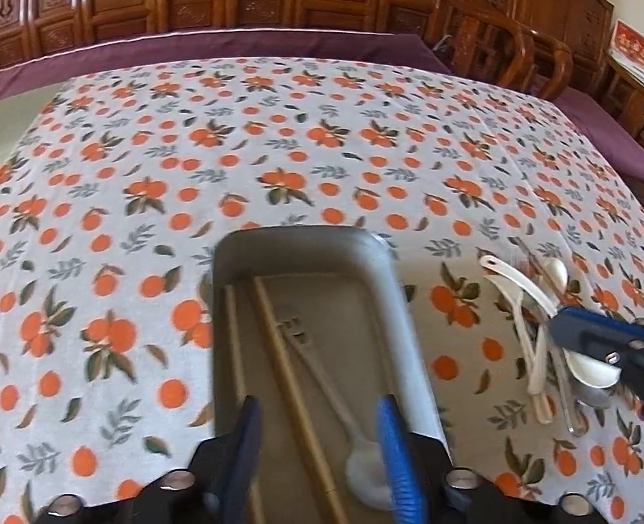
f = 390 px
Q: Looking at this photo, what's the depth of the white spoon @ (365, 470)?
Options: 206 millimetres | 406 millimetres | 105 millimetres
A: 206 millimetres
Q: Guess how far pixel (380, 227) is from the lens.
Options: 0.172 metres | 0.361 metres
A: 0.361 metres
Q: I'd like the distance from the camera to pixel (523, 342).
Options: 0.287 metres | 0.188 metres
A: 0.287 metres
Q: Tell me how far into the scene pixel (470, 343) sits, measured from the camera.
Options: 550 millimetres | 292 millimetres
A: 292 millimetres
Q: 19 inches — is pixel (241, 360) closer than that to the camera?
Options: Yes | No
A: Yes
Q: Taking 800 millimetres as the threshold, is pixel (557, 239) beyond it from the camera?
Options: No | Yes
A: No
